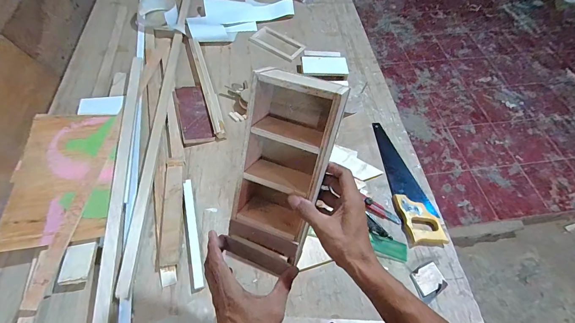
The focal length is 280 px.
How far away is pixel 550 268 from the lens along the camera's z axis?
4.577ft

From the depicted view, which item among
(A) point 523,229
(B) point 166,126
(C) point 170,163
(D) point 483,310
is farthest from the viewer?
(A) point 523,229

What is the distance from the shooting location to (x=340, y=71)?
1.046m

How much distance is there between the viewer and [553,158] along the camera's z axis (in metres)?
1.655

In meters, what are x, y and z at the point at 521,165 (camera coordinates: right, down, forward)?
(1.364, 0.026, 1.656)

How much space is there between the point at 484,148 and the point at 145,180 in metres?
1.821

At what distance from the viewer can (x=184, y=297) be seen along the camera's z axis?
0.643 meters

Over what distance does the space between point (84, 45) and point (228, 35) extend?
0.519 meters

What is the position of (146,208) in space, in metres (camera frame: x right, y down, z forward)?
(-0.360, 0.120, 0.724)

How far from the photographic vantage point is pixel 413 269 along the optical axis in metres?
0.705

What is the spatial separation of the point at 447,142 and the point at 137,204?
167.1 cm

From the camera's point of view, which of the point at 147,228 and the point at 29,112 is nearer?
the point at 147,228

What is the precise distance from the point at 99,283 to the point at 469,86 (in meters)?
2.376

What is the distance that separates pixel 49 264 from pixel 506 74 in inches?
114.21

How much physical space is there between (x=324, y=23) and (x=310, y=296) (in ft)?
3.624

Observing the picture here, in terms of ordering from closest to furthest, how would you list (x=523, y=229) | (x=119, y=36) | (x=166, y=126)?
(x=166, y=126) → (x=119, y=36) → (x=523, y=229)

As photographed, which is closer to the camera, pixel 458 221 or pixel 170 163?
pixel 170 163

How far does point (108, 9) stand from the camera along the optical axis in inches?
46.62

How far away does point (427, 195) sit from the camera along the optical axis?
2.683 ft

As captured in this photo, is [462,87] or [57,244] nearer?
[57,244]

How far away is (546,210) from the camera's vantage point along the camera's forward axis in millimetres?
1482

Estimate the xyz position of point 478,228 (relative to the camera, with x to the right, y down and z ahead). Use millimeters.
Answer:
(963, 336, 1433)

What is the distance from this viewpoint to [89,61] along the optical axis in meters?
0.977
